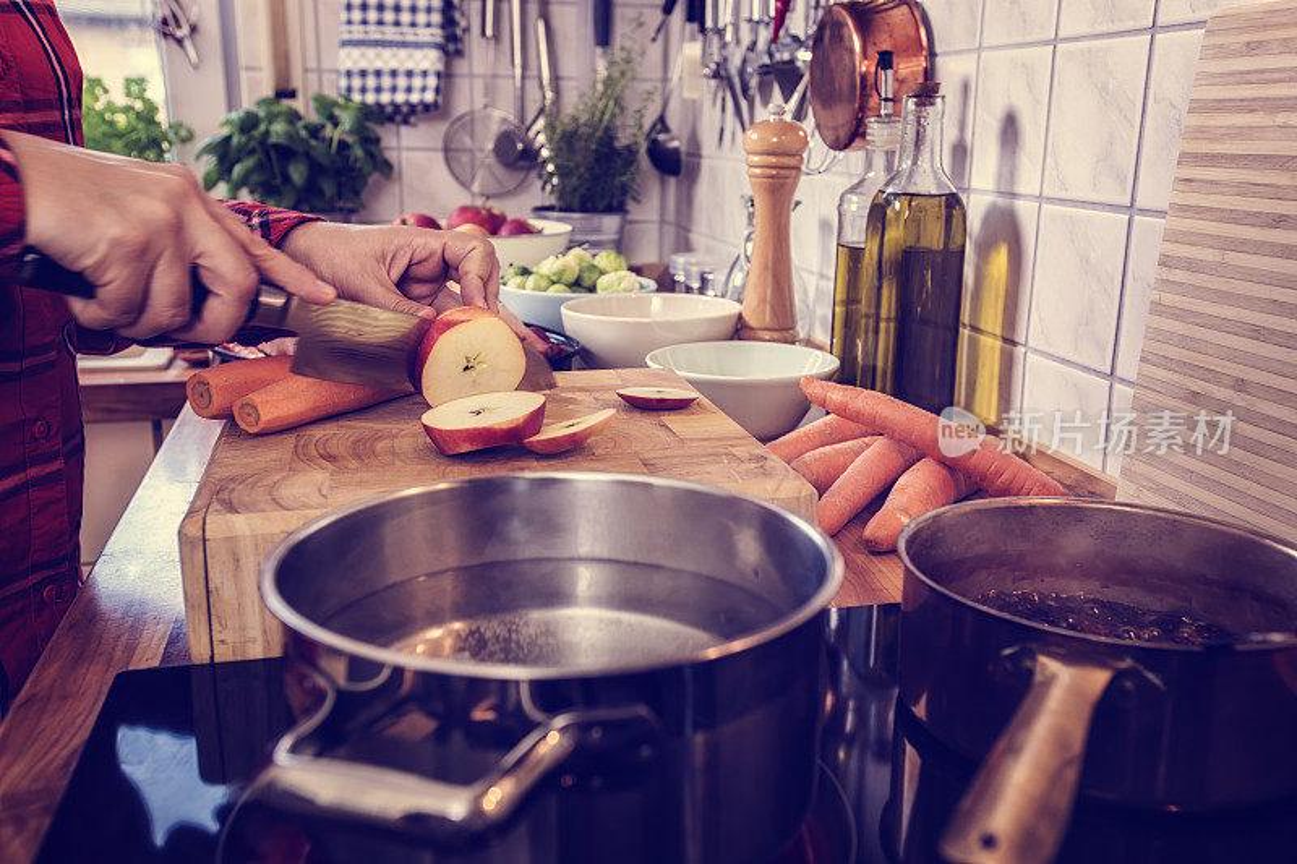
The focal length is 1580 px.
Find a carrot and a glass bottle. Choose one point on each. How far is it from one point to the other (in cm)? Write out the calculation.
Carrot: pixel (928, 443), depth ≈ 105.9 cm
Glass bottle: pixel (913, 268), depth ≈ 118.7 cm
Offset across the image ≈ 13.1 cm
Depth offset = 118.7 - 105.9 = 12.8 cm
Straight-line distance = sqrt(offset across the image^2 + depth offset^2) = sqrt(13.1^2 + 12.8^2) = 18.3 cm
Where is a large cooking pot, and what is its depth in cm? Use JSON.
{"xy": [558, 668], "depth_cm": 61.6}
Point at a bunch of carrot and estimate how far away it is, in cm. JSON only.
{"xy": [894, 462], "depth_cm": 106.4}
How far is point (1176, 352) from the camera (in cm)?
97.0
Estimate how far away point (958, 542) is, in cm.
80.7
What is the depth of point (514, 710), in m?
0.616
